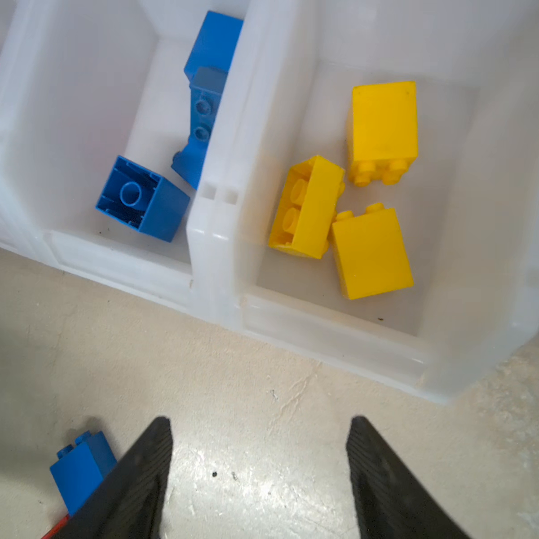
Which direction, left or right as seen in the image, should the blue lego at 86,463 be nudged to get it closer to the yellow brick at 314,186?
right
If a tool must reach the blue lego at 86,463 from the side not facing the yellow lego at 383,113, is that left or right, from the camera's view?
left
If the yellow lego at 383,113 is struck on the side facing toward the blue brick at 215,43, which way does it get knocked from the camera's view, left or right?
right
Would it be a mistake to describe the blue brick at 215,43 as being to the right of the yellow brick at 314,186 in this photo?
yes
